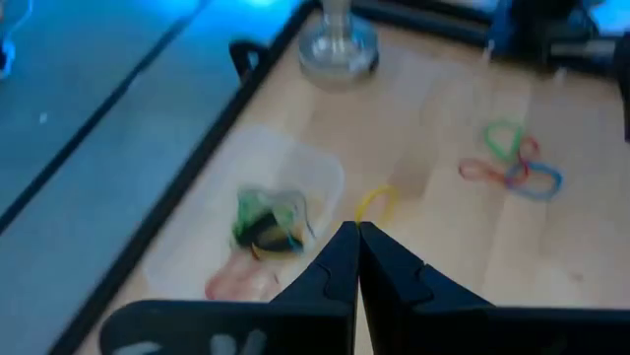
Estimate depth: point 48,106. No need to be exact. Reply in plain English.
By my estimate, point 48,106 is 1.57 meters from the camera.
Need depth of point 353,54 from the camera. No need to be exact. Reply in plain English.
Along the camera's viewing axis, point 353,54 is 0.47 meters out.
For my depth test, please say which of point 246,58 and point 135,209 is the farther object. Reply in plain English.
Comparing point 246,58 with point 135,209, the object at greater depth is point 246,58.
How far does the camera sit from point 402,85? No need to be exact. Reply in plain English.
The camera is separated from point 402,85 by 0.49 meters.
